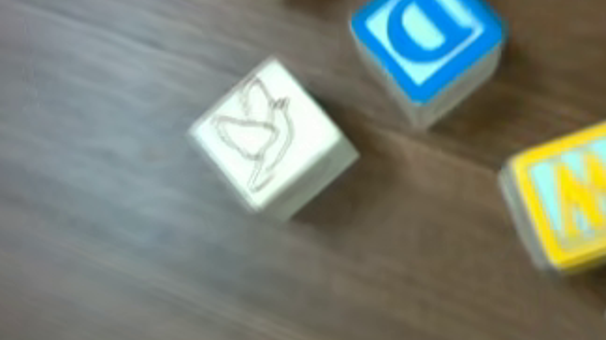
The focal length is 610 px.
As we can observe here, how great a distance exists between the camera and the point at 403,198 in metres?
0.180

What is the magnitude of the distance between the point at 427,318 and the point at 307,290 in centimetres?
3.7

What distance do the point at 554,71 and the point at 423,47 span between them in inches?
1.93

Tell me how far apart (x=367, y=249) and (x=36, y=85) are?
0.122 meters

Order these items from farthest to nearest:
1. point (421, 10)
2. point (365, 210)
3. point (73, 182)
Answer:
point (73, 182), point (365, 210), point (421, 10)

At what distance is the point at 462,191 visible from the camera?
0.176 meters

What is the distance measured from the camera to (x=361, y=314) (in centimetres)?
17.7

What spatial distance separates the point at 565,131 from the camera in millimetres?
171

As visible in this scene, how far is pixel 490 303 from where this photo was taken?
0.170 meters

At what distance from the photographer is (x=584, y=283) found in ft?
0.541

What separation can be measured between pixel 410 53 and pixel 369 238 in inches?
2.25

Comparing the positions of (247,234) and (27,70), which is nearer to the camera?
(247,234)

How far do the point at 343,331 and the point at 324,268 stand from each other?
0.77 inches

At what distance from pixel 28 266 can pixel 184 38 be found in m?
0.088

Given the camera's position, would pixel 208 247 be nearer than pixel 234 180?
No

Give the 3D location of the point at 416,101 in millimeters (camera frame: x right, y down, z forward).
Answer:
(29, -17, 152)

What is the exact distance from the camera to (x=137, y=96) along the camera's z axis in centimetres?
20.4

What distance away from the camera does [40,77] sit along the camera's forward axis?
0.695 feet

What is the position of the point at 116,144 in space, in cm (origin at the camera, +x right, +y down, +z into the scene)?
(-5.8, -0.8, 20.3)

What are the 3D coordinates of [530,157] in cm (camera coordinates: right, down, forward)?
(5.7, -0.3, 14.6)

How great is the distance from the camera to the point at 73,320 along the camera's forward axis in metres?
0.196

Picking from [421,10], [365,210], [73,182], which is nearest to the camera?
[421,10]
